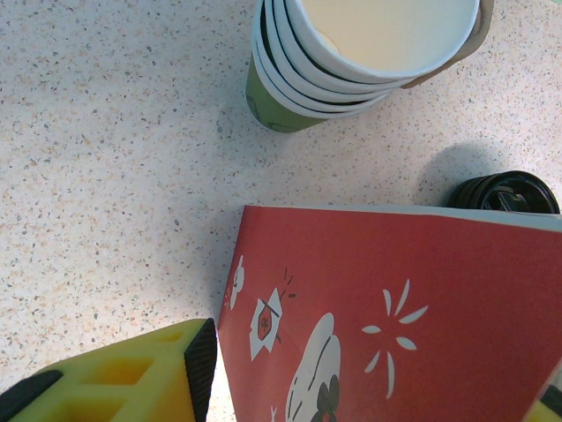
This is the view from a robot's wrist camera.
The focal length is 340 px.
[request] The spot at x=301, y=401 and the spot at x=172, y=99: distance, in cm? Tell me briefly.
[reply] Looks like 25.0 centimetres.
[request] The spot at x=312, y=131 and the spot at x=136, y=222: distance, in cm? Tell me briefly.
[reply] Looks like 16.9 centimetres.
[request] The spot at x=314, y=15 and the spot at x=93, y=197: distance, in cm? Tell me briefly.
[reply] Looks like 21.9 centimetres.
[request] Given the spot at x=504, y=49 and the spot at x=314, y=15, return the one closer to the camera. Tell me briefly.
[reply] The spot at x=314, y=15 sits closer.
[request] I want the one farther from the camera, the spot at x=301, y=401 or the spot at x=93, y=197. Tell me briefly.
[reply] The farther one is the spot at x=93, y=197.
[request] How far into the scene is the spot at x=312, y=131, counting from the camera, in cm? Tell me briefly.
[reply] The depth is 31.1 centimetres.
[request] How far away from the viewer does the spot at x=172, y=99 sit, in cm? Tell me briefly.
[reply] That's 28.0 centimetres.
